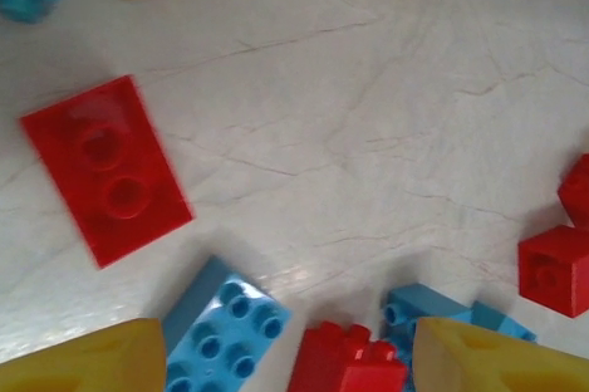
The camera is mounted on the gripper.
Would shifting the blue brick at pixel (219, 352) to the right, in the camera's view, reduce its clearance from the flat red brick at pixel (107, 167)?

no

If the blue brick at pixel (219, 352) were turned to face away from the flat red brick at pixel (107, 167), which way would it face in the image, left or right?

right

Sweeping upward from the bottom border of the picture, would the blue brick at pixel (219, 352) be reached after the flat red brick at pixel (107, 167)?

no

